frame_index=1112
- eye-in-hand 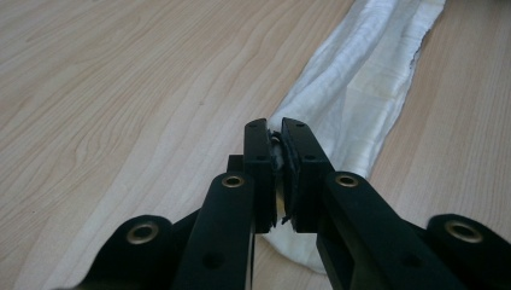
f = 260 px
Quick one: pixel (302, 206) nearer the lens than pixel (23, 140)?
Yes
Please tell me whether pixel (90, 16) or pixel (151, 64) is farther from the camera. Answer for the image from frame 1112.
Pixel (90, 16)
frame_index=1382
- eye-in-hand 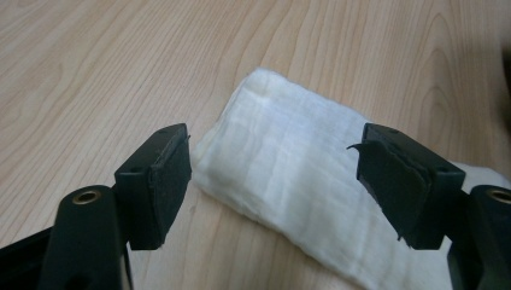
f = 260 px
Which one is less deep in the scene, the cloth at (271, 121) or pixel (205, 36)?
The cloth at (271, 121)
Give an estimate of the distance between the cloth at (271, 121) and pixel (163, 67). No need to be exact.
8 centimeters
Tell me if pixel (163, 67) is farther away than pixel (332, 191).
Yes
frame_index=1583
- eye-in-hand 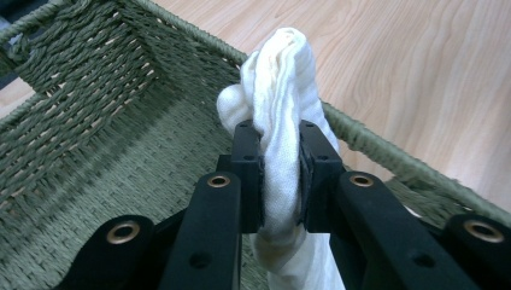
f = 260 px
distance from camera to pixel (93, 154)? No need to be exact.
24 centimeters
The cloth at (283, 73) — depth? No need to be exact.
10 centimeters
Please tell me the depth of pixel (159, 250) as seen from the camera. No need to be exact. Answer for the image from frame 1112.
6 centimeters
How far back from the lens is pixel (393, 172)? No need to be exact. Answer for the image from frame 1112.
17 centimeters
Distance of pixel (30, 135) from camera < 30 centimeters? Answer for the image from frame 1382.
Yes
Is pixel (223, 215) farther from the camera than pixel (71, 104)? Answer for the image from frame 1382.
No
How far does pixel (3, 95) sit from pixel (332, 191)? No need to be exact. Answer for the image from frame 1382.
20 centimeters
